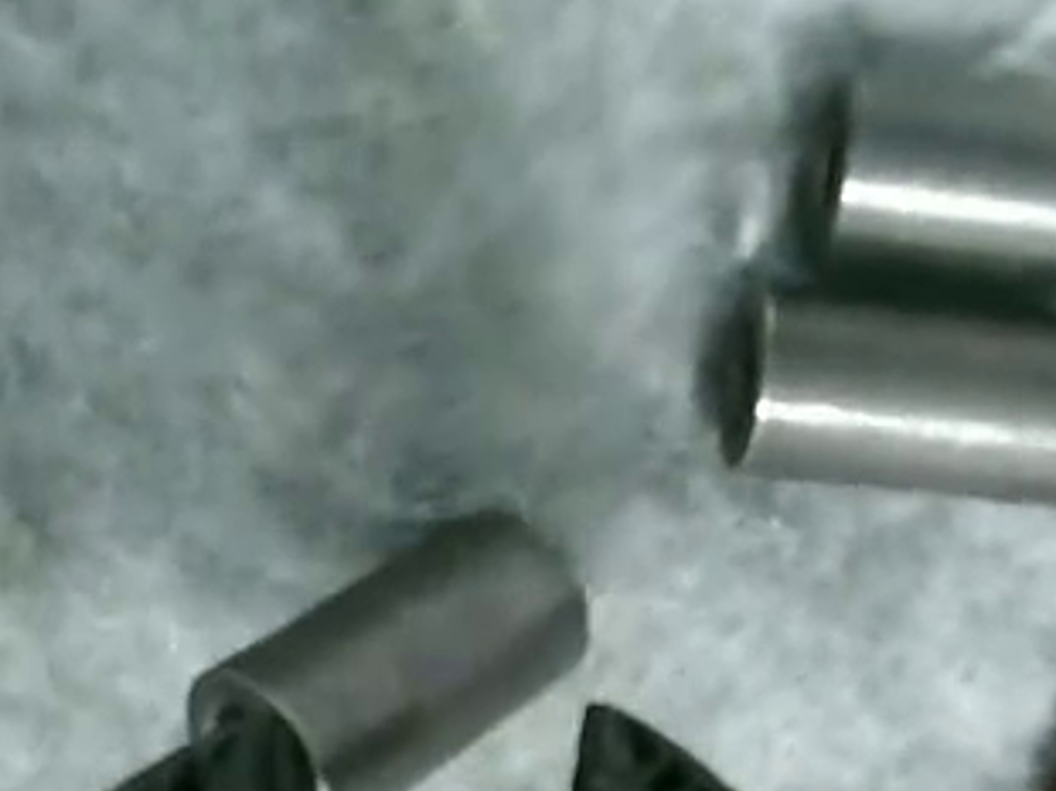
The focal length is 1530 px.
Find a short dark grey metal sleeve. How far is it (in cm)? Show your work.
Location: (461, 629)
Edges: (341, 593), (459, 752)
Size in the image = √((459 − 341)² + (752 − 593)²) = 198 px
Actual size ≈ 1.6 cm
Distance = focal length × actual size / size in the image = 1530 × 1.6 / 198 = 12.4 cm
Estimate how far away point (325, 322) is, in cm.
14.7
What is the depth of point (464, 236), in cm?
14.7
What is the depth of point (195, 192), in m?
0.146
